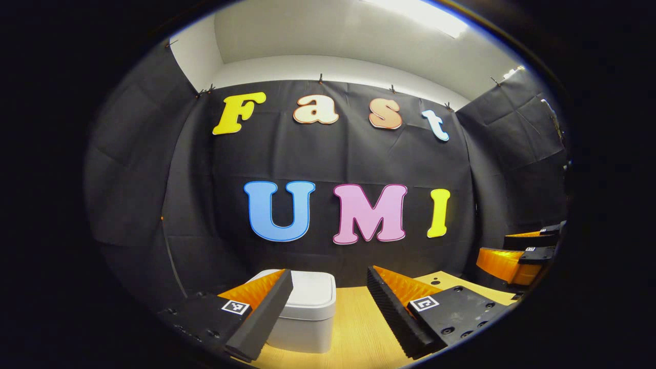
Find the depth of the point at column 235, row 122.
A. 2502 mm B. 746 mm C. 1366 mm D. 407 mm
B. 746 mm
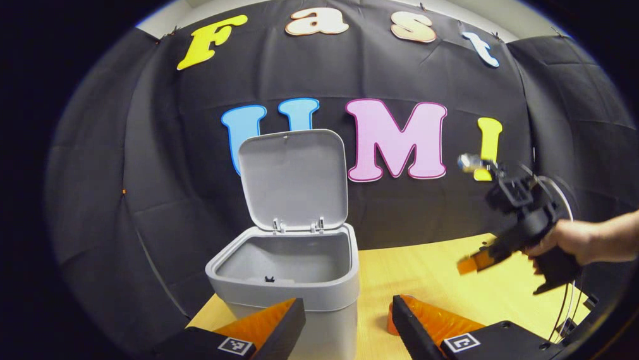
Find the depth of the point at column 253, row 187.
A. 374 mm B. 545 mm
A. 374 mm
